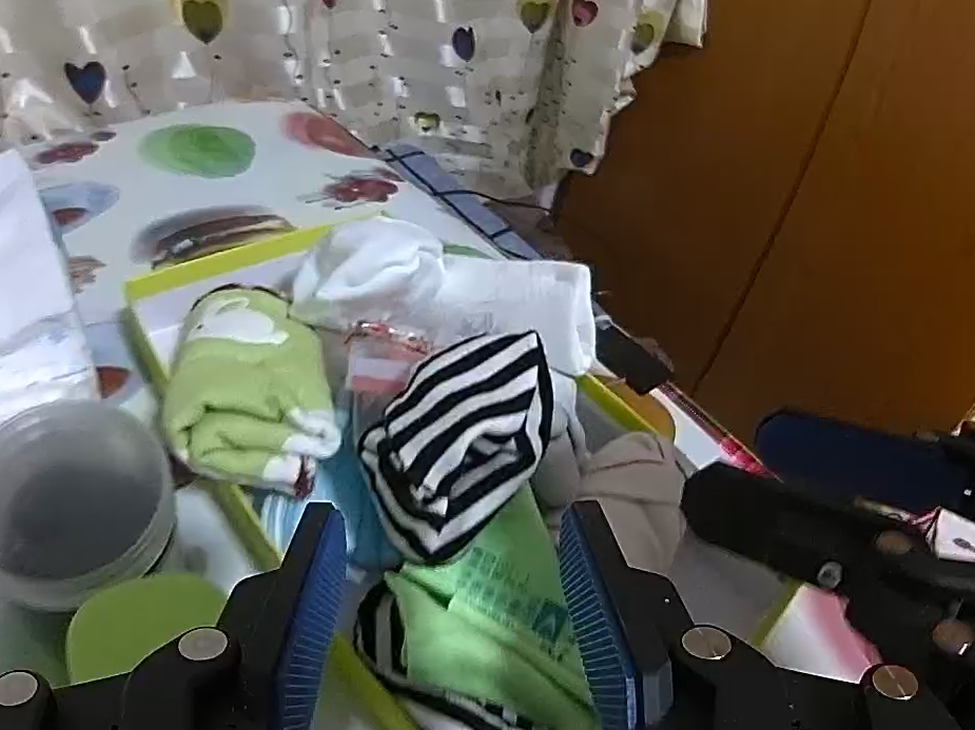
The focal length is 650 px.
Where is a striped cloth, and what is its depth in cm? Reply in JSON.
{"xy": [459, 441], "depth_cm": 17.5}
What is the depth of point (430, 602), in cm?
17.7
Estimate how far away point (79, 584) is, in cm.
14.2
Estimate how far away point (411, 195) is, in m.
0.444
